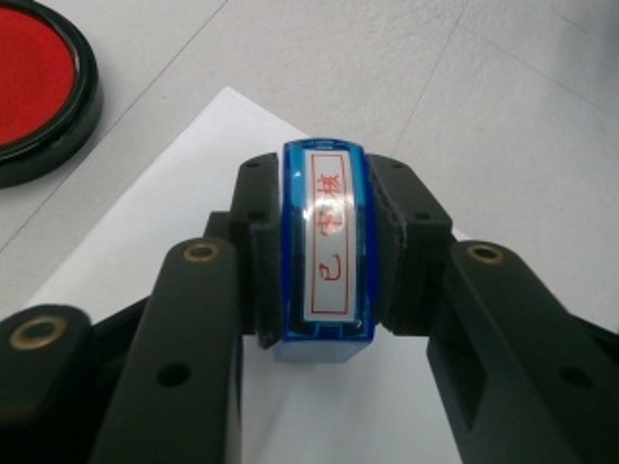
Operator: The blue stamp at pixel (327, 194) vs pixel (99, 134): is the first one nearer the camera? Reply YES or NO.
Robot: YES.
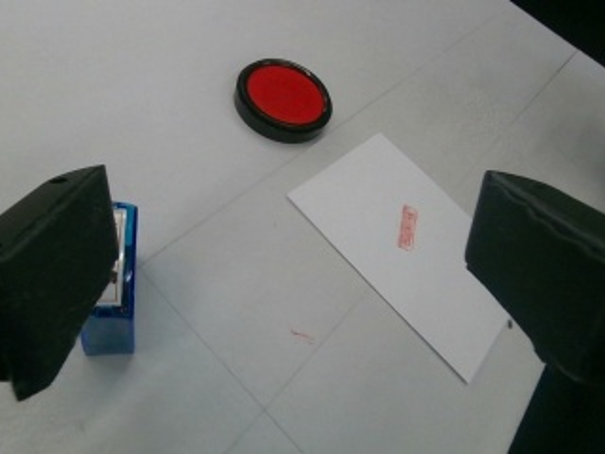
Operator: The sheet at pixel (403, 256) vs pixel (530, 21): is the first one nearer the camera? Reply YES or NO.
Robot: YES.
